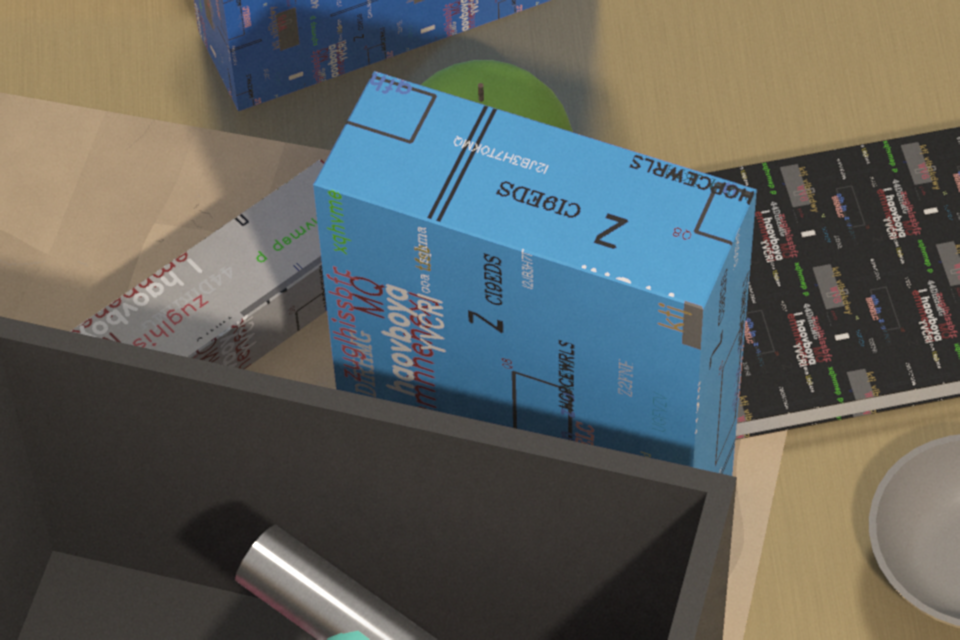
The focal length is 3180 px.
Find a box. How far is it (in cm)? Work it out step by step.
Pixel: (533, 277)
Edges: (317, 222), (745, 315)
Size in the image = √((745 − 317)² + (315 − 222)²) = 438 px
Actual size ≈ 17.5 cm
Distance = focal length × actual size ÷ size in the image = 3180 × 17.5 ÷ 438 = 127.1 cm
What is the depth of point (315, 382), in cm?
141.3
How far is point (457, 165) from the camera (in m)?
1.214
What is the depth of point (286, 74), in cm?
149.2
